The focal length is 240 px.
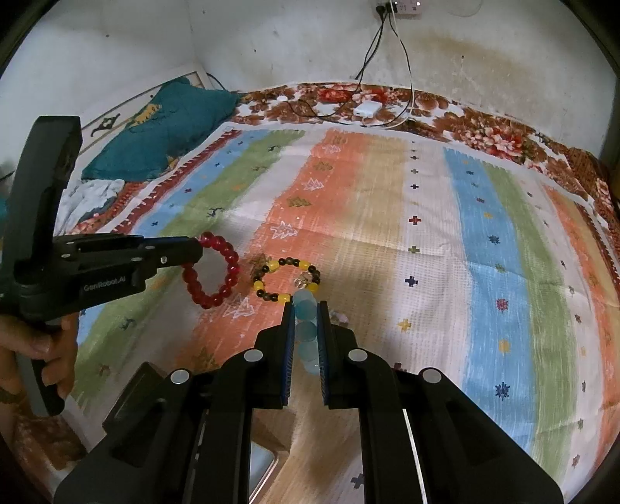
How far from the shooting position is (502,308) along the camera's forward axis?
22.9cm

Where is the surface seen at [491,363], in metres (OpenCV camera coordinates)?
(0.206, 0.123, 0.188)

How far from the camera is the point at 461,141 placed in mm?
542

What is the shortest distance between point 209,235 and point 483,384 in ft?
1.022

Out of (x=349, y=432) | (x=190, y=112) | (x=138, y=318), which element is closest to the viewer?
(x=349, y=432)

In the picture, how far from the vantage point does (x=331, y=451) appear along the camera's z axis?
0.516 ft

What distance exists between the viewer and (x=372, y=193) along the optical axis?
402mm

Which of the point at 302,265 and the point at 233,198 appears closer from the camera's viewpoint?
the point at 302,265

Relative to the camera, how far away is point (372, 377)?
68mm

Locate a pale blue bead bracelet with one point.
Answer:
[306, 330]

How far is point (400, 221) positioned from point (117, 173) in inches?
31.01

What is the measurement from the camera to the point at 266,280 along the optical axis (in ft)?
0.971

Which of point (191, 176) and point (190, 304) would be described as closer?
point (190, 304)

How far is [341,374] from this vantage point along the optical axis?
7.5 cm

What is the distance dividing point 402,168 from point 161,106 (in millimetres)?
905

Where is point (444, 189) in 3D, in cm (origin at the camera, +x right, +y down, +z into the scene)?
(26.4, -12.6, 39.8)

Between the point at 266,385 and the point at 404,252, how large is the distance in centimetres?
28.0

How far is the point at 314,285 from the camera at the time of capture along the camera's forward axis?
0.282 meters
